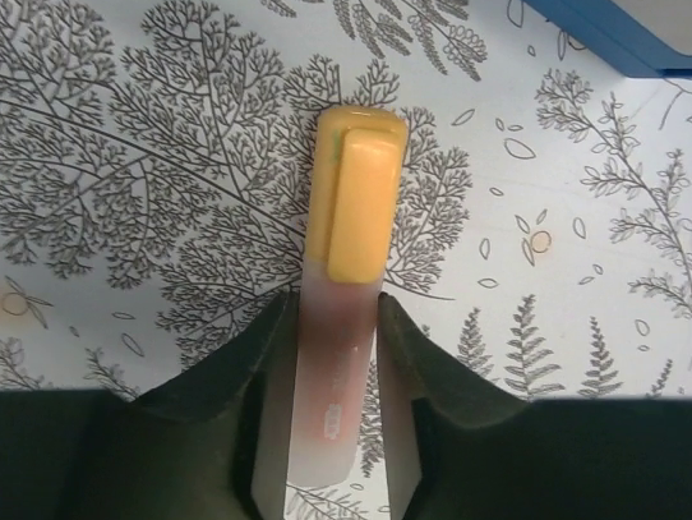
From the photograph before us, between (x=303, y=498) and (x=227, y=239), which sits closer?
(x=227, y=239)

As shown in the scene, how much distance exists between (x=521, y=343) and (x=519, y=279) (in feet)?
0.081

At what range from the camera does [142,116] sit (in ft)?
0.415

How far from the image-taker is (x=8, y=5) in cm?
11.3

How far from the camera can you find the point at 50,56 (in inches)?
4.64

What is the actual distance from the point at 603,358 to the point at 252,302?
13.0cm

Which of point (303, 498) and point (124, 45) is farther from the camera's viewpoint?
point (303, 498)

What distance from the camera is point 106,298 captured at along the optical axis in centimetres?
14.1

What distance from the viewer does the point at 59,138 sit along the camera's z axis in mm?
124

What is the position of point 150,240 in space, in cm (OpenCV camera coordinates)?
(-5.4, -0.5, 13.8)

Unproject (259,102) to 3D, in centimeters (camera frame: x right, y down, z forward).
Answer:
(-2.3, -4.2, 13.1)

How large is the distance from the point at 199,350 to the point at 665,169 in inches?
6.30

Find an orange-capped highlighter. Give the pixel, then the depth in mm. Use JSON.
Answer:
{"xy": [359, 197], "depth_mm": 124}

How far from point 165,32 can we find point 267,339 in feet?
0.261

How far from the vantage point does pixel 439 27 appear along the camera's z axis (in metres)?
0.133

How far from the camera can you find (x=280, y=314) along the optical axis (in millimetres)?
122

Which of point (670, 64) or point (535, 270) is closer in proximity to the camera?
point (670, 64)

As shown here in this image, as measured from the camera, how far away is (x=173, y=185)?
0.440 ft
